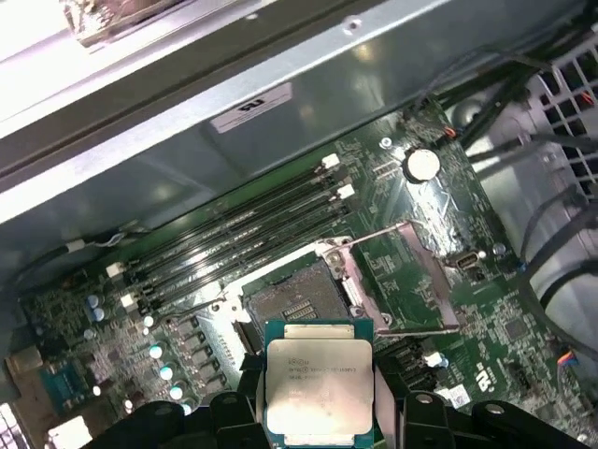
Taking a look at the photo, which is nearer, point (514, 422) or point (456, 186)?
point (514, 422)

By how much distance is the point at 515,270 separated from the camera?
0.788 feet

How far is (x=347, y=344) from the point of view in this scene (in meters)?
0.145

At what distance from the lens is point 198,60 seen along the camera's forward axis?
0.300 ft

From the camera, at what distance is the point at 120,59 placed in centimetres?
26.3

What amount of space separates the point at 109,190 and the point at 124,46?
178 millimetres

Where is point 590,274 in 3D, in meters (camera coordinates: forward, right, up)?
(0.248, 0.198, -0.031)

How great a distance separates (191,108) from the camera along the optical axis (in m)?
0.092

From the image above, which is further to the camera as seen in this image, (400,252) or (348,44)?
(400,252)

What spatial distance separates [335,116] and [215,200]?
9.7 cm

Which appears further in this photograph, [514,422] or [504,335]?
[504,335]

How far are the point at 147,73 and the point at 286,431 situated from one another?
0.132 meters

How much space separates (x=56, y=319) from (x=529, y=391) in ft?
1.035

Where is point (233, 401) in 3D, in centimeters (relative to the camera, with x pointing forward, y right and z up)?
(10.8, -1.9, -5.1)

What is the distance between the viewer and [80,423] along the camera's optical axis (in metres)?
0.213

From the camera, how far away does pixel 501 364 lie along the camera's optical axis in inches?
9.46

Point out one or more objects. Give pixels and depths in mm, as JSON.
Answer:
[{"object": "dark square socket", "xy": [294, 304], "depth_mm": 238}]

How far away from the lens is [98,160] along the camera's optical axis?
0.092 meters
